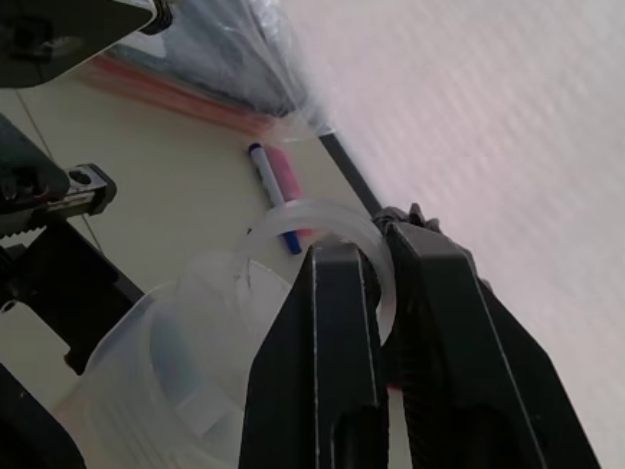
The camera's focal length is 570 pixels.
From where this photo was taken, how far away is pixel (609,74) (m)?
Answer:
0.729 meters.
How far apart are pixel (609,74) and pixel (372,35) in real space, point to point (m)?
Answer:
0.355 meters.
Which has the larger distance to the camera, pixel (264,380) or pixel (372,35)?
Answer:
Pixel (372,35).
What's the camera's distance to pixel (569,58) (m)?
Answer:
0.752 meters.
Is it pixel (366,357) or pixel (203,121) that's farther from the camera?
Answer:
Pixel (203,121).
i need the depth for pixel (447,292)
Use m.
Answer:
0.072 meters.
